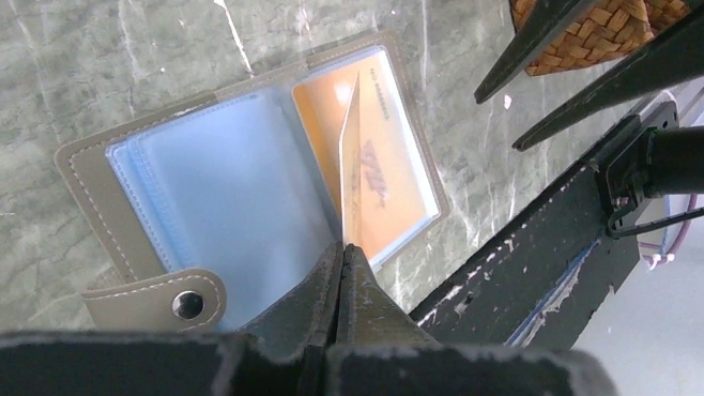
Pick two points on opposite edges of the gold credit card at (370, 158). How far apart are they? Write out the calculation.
True size ≈ 8.7 cm
Opposite edges: (336, 66), (400, 239)
Size in pixels = √((400 − 336)² + (239 − 66)²) = 184 px
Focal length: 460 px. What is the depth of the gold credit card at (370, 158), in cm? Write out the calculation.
Distance = focal length × true size / size in pixels = 460 × 8.7 / 184 = 21.7 cm
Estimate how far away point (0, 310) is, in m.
0.136
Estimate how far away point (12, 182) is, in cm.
13.8
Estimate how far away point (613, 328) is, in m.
0.407
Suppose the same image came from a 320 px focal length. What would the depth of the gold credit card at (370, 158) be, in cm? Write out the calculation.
Distance = focal length × true size / size in pixels = 320 × 8.7 / 184 = 15.1 cm
